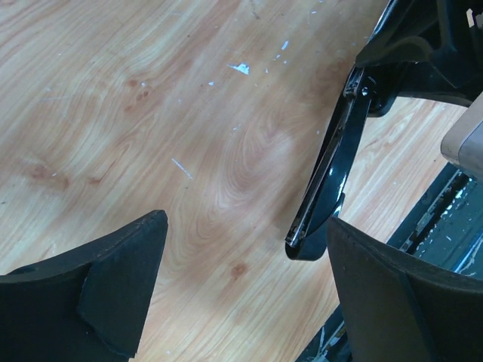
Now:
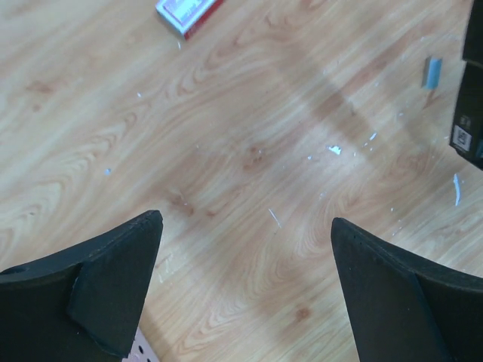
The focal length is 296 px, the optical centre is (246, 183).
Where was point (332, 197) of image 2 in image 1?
[248, 129]
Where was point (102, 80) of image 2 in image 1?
out of view
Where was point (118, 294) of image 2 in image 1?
on the gripper
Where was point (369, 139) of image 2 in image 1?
[281, 50]
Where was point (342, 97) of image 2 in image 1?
out of view
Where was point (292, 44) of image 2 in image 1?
out of view
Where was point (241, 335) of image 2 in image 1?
[173, 312]
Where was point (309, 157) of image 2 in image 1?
[210, 84]
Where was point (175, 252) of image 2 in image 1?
[58, 240]
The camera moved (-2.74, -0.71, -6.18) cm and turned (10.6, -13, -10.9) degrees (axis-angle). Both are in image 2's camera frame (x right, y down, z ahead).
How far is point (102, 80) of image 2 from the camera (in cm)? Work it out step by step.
Same point in image 1: out of view, so can't triangulate
Depth by eye ≈ 29.5 cm
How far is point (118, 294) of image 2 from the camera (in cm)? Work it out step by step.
Same point in image 1: it moves with the camera, so can't triangulate
Depth by eye ≈ 10.2 cm
